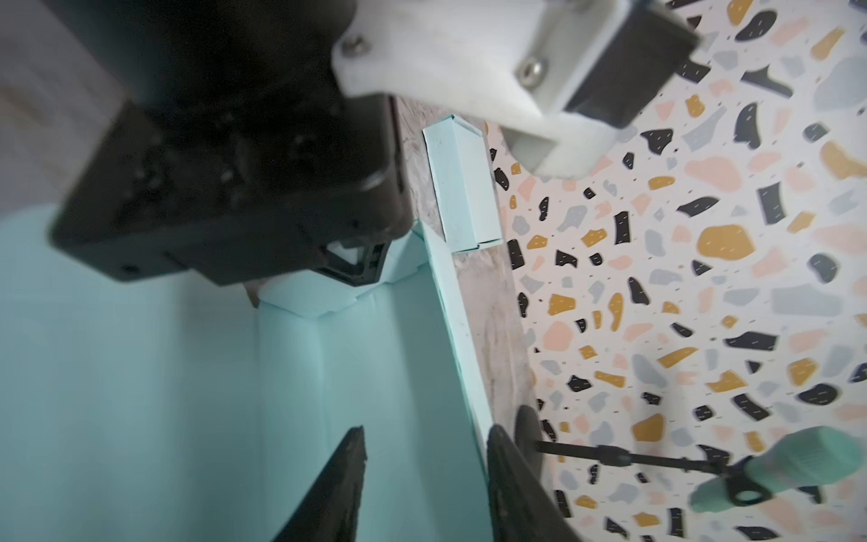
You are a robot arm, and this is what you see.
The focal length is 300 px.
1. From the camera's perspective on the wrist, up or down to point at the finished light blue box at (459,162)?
up
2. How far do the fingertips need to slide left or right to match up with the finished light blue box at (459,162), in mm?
43 mm right
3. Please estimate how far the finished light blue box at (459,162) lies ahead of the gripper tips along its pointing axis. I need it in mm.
313 mm
